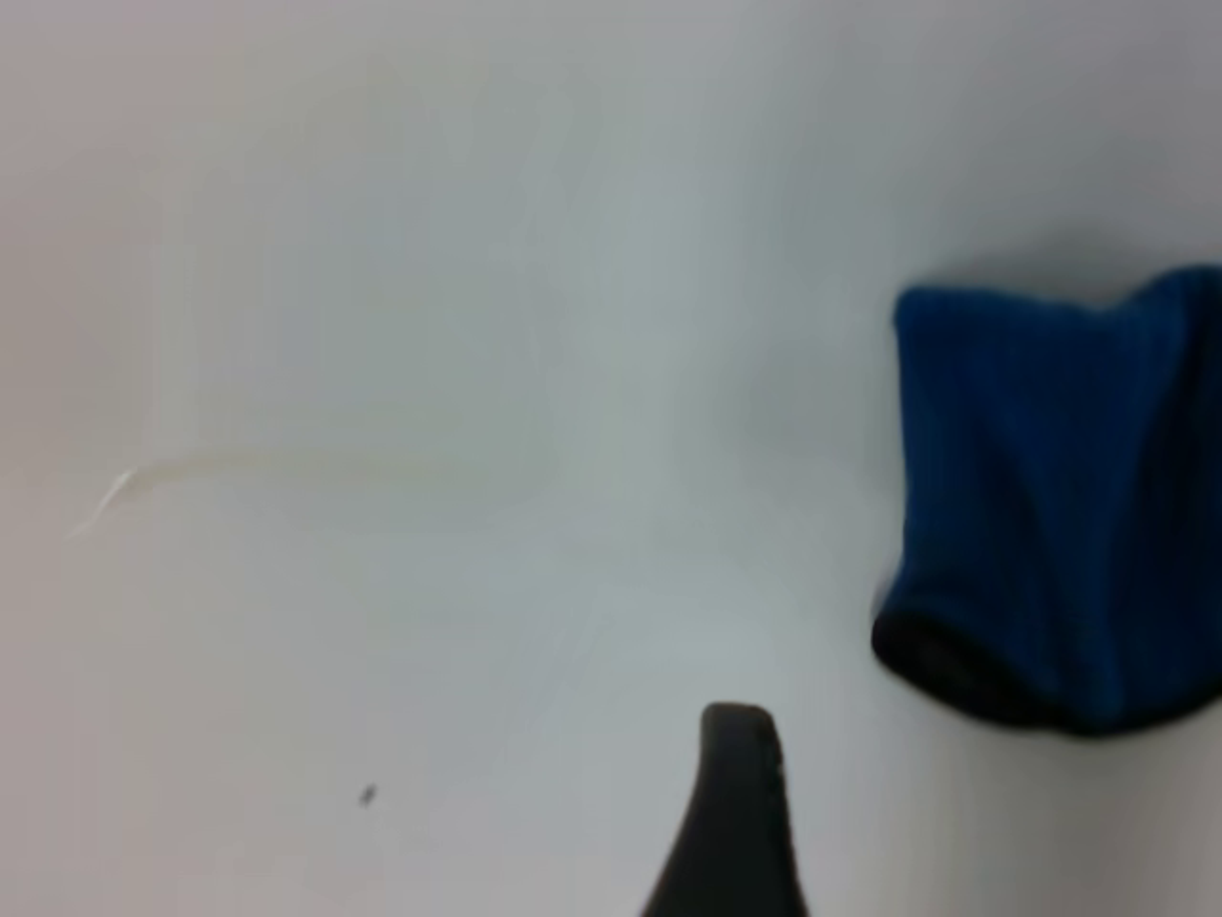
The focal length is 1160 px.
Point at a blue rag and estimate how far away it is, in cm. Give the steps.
Location: (1054, 602)
Endpoints: (1047, 302), (1047, 726)
Span in pixels = 726 - 302 = 424 px
Real span ≈ 10.7 cm
Distance from the camera = focal length * real span / span in pixels = 1160 * 10.7 / 424 = 29.3 cm
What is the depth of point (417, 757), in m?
0.330
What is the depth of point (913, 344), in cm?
28.6
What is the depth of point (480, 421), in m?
0.305
